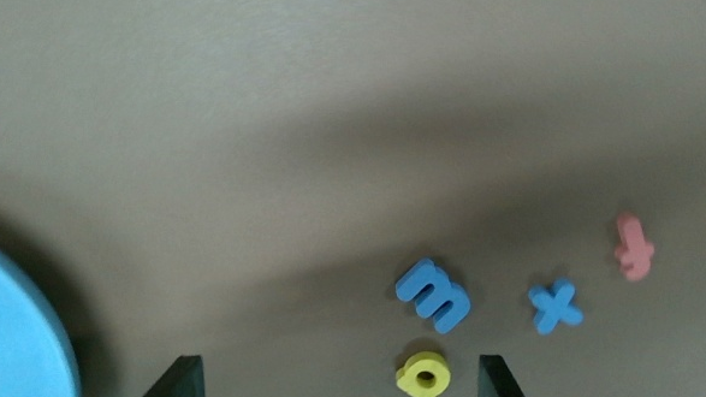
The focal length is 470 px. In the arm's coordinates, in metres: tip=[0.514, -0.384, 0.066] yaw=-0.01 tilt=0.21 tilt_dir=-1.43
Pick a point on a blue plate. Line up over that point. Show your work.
Blue plate: at (33, 393)
Spot straight below the gripper: (346, 270)
Offset right in the image ≈ -0.160 m
Offset up in the image ≈ -0.056 m
Image right, in the arm's axes = (cos(yaw), sin(yaw)) = (cos(-0.01), sin(-0.01)) = (1.000, -0.010)
Image up, in the arm's axes = (-sin(yaw), cos(yaw)) = (0.010, 1.000)
Move = offset right * image right + offset up * image up = -0.160 * (1.000, -0.010) + (-0.056) * (0.010, 1.000) = (-0.161, -0.054) m
Goal = tip + move = (0.514, -0.384) + (-0.161, -0.054) = (0.353, -0.438) m
Length of the move = sqrt((-0.161)^2 + (-0.054)^2) = 0.170 m
Already lined up (within 0.02 m)? 0.170 >= 0.02, so no
